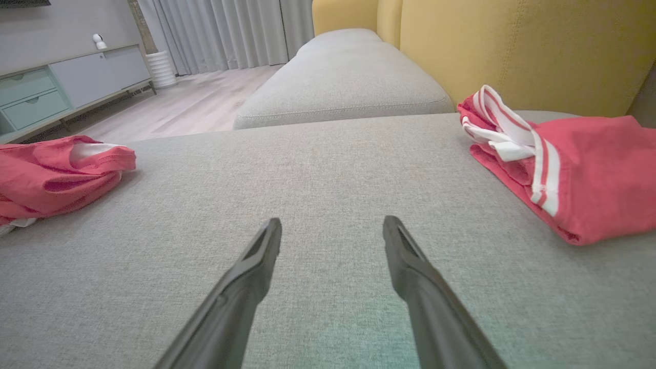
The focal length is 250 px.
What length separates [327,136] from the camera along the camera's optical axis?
1.097 ft

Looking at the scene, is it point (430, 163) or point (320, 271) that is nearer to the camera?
point (320, 271)

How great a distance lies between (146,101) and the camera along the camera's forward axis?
2536 millimetres

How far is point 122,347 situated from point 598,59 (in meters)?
0.760

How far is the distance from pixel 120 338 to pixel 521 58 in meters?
0.668

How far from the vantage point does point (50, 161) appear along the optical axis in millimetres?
254

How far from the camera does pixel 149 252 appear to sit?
19.7 centimetres

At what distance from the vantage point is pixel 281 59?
348.4cm

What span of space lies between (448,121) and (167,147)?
1.338ft

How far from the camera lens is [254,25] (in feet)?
10.648

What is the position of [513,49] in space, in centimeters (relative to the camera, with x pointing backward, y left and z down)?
(-44.7, -33.9, -28.6)

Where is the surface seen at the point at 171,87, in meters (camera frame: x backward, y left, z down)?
(-3.006, 1.890, -1.428)

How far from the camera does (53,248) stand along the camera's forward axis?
214mm

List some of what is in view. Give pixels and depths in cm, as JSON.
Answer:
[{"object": "low sideboard", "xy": [66, 82], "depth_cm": 182.3}]

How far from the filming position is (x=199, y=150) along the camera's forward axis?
34.0 centimetres

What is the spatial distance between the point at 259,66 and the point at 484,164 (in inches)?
156.93

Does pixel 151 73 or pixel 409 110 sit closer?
pixel 409 110

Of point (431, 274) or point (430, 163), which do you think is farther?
point (430, 163)
